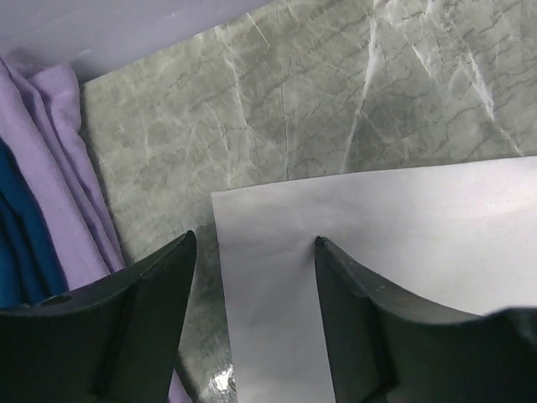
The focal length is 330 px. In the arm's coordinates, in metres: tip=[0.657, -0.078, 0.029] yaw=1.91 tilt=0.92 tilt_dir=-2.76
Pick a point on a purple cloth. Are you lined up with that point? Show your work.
Purple cloth: pixel (39, 98)
Where the gripper would land, going straight down: (255, 241)
Gap right in the image ≈ -0.094 m
Gap up in the image ≈ 0.062 m
Image right, in the arm's axes = (cos(yaw), sin(yaw)) = (cos(1.91), sin(1.91)) = (-0.333, 0.943)
Image up, in the arm's axes = (-sin(yaw), cos(yaw)) = (-0.943, -0.333)
Move = gap right · image right + gap up · image up = -0.094 · (-0.333, 0.943) + 0.062 · (-0.943, -0.333) = (-0.027, -0.109) m
New position = tip + move = (0.657, -0.078) + (-0.027, -0.109) = (0.630, -0.187) m
Distance to move = √((-0.027)² + (-0.109)²) = 0.112 m
Lined up (within 0.02 m)? 0.112 ≥ 0.02, so no
